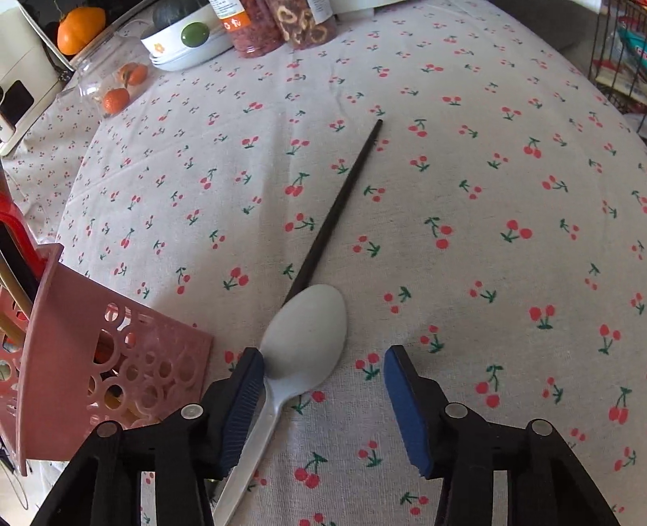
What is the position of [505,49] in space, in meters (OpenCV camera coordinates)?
(0.167, -0.206, 0.181)

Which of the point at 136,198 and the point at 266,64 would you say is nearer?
the point at 136,198

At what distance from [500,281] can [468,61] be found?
196 mm

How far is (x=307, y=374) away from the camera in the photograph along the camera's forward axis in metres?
0.126

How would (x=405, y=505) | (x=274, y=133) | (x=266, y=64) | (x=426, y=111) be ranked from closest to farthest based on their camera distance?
(x=405, y=505), (x=426, y=111), (x=274, y=133), (x=266, y=64)

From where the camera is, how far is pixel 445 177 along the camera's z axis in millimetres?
151

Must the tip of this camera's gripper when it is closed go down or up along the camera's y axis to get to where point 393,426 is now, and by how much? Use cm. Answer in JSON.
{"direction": "down", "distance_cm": 2.8}

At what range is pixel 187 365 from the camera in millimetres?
131

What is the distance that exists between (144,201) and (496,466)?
0.903ft

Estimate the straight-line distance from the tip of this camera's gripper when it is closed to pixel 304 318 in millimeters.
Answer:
19

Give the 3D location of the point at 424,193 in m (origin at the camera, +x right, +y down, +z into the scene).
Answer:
(0.053, -0.042, 0.151)

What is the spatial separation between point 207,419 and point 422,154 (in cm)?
16.8

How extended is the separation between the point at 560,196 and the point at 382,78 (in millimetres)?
157

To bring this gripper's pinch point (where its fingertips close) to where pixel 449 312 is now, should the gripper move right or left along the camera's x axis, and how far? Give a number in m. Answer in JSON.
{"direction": "right", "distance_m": 0.054}

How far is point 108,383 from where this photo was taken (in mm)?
85

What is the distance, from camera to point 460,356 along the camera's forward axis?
0.380ft

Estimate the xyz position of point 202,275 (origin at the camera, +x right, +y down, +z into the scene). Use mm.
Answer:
(-73, 2, 169)

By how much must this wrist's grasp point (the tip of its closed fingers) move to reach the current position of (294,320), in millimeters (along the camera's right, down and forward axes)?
(-15, -15, 4)

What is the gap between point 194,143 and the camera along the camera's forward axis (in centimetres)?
22.4

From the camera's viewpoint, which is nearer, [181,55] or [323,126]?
[323,126]

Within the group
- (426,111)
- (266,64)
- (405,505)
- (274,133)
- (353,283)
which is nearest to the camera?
(405,505)

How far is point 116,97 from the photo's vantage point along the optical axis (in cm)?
30.1

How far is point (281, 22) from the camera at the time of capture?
0.219 m

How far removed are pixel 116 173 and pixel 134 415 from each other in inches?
10.43

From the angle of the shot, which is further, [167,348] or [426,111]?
[426,111]

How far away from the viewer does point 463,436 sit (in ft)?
0.211
